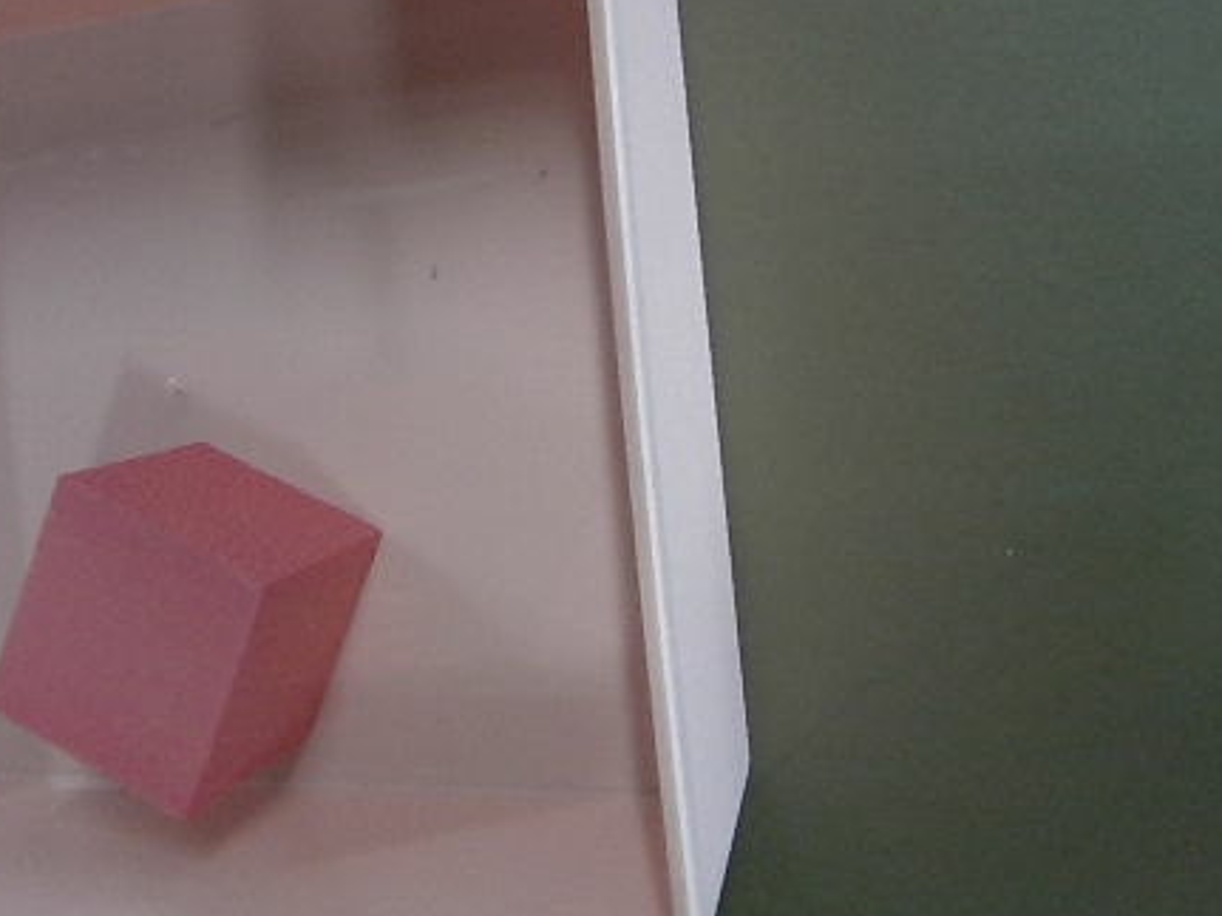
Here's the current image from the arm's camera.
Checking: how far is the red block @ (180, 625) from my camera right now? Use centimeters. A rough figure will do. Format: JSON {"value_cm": 31}
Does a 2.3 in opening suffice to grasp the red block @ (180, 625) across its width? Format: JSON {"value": false}
